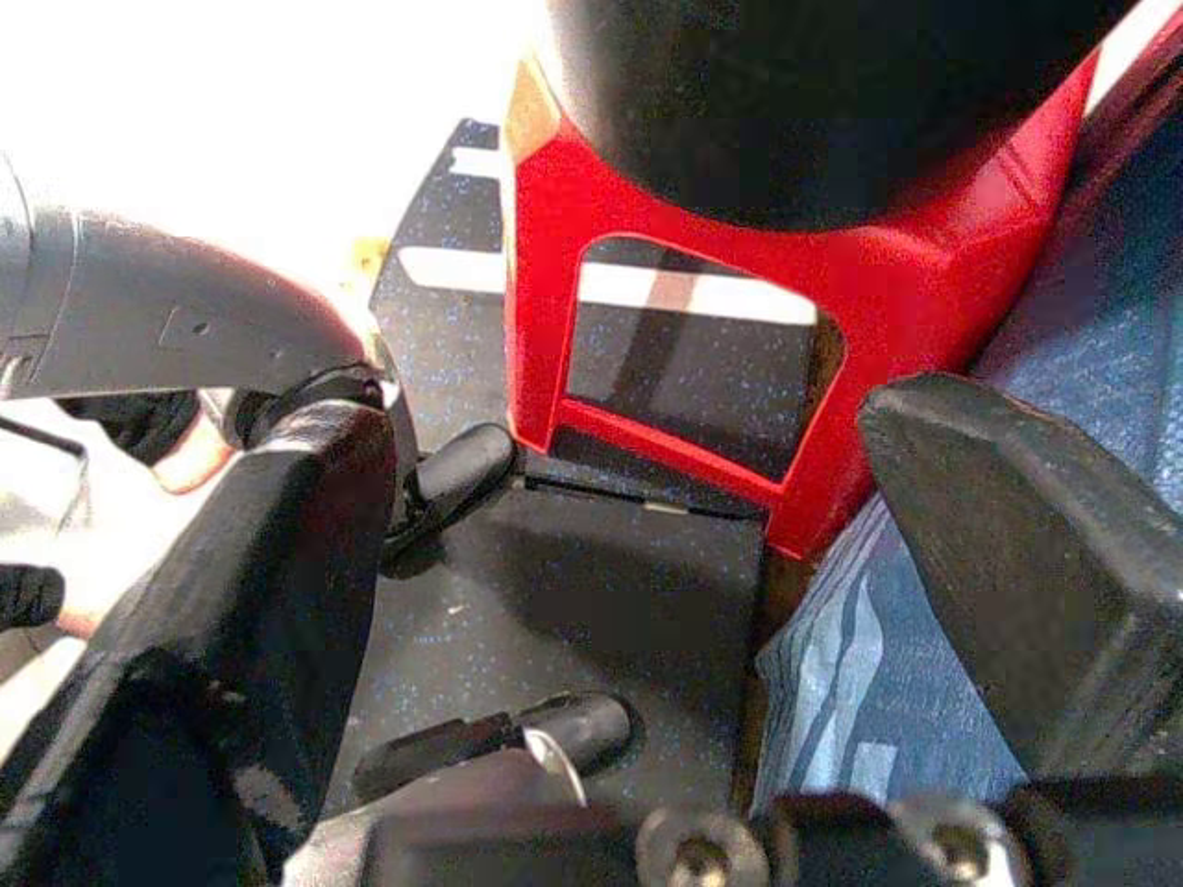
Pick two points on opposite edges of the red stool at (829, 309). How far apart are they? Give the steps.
Physical size ≈ 30.6 cm
Endpoints: (507, 310), (1006, 309)
Size in the image = √((1006 − 507)² + (310 − 309)²) = 499 px
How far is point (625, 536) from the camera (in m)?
0.71
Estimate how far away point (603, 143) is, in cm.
31.8
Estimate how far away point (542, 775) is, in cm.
31.3
